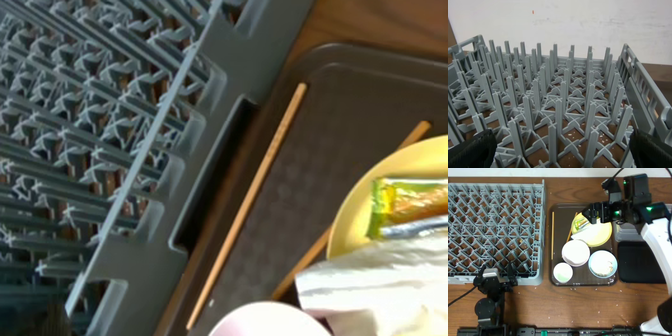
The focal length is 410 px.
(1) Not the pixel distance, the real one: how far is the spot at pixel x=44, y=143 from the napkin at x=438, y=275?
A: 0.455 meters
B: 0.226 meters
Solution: A
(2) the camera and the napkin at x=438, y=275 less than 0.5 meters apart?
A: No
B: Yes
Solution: B
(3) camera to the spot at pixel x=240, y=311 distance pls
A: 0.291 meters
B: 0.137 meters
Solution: A
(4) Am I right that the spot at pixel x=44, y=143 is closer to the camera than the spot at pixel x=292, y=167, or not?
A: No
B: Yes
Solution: A
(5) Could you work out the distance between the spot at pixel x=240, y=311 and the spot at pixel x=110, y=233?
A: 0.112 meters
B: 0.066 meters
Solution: A
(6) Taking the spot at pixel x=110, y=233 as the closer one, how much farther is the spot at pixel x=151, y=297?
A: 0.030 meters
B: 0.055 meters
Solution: B
